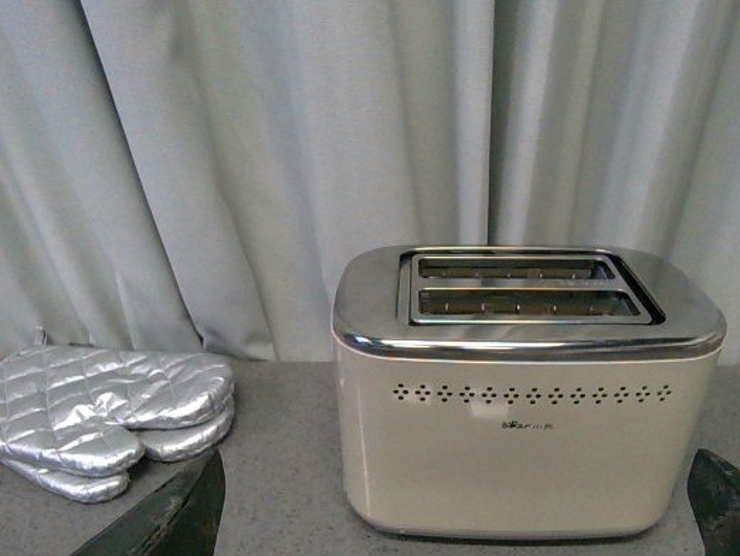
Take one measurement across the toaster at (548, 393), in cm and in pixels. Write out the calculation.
Physical size ≈ 23.2 cm
Opposite edges: (338, 391), (705, 395)
Size in the image = √((705 − 338)² + (395 − 391)²) = 367 px
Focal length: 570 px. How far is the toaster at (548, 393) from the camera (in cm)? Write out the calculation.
Depth = focal length × physical size ÷ size in the image = 570 × 23.2 ÷ 367 = 36.0 cm
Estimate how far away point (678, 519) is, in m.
0.44
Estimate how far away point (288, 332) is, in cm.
64.6
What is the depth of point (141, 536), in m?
0.07
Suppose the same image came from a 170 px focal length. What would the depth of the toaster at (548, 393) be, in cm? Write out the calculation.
Depth = focal length × physical size ÷ size in the image = 170 × 23.2 ÷ 367 = 10.7 cm
